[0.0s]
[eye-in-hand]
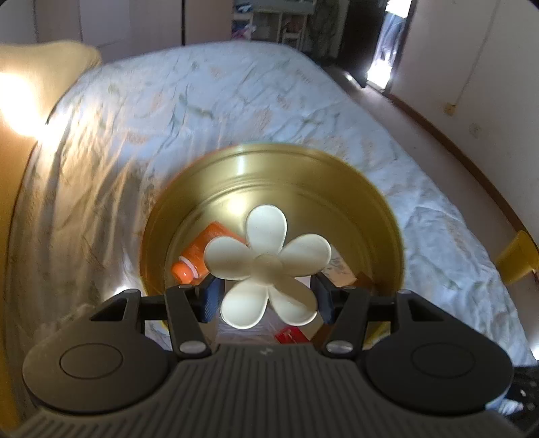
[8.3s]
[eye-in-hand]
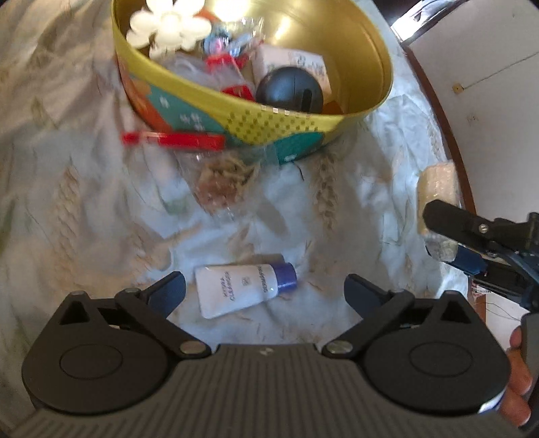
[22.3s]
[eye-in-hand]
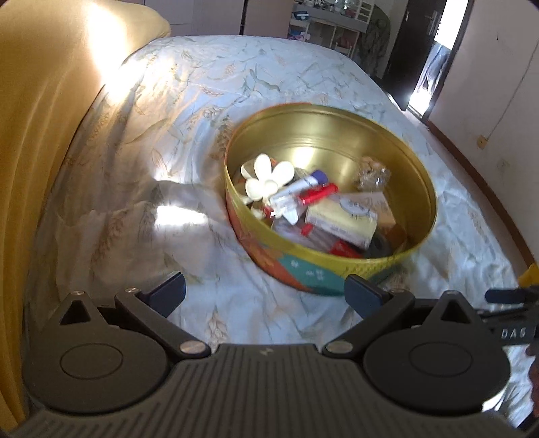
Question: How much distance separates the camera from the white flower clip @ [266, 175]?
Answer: 0.291 m

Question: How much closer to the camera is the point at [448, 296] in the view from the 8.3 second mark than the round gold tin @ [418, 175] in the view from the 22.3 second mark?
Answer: 0.240 m

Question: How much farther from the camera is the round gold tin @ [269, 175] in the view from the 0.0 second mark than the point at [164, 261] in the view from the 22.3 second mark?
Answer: 0.099 m

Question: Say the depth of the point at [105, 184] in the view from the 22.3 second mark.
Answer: 0.288 m

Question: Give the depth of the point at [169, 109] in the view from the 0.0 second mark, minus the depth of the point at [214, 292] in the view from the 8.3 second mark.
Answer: 0.294 m

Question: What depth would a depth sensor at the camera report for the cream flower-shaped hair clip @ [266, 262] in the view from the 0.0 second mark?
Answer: 0.137 m

